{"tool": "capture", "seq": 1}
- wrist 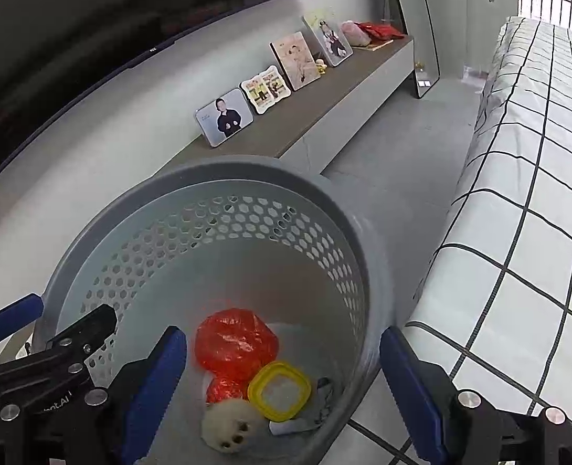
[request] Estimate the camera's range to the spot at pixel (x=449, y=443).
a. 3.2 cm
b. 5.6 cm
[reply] b
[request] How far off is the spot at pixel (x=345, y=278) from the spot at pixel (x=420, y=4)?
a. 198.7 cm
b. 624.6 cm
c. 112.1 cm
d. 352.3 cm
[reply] a
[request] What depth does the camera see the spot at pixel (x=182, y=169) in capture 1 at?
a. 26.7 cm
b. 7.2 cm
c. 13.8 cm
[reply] a
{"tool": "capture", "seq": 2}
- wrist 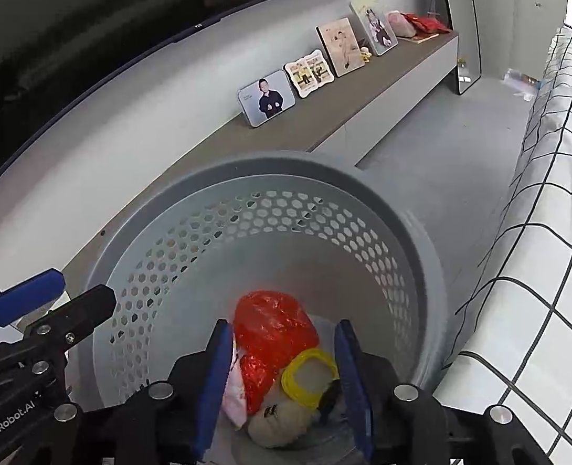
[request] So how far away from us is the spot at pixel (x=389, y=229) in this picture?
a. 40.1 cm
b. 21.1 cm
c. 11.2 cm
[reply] b
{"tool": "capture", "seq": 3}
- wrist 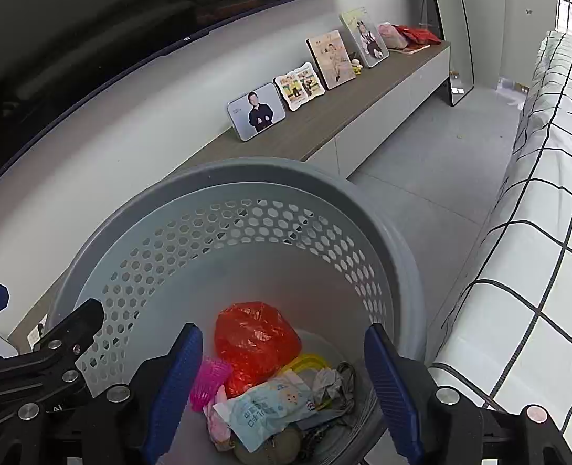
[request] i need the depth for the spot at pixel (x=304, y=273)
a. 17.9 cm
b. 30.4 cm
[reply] b
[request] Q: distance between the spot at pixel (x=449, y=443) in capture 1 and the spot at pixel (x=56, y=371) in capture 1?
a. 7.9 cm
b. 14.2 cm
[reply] b
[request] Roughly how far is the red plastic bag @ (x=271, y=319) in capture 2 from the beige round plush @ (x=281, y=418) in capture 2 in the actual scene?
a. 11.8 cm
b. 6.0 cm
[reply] a
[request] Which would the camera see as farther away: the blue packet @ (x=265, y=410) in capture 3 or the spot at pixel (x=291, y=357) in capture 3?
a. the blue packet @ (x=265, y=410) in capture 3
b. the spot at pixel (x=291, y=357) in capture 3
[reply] b
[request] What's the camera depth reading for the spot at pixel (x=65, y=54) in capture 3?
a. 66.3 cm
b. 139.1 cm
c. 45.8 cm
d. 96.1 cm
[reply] c
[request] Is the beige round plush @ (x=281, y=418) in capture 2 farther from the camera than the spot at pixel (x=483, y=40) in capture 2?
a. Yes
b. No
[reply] b
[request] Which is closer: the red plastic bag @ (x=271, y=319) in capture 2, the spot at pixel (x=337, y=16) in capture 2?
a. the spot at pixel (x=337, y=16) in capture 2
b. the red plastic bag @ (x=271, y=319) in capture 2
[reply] b
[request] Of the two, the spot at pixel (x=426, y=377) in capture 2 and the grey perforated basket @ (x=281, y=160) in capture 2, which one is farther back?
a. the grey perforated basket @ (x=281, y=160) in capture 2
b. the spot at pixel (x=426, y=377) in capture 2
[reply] a
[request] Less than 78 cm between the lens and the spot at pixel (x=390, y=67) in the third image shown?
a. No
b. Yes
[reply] a
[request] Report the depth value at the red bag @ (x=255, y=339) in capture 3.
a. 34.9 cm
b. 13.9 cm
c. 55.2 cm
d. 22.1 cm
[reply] a
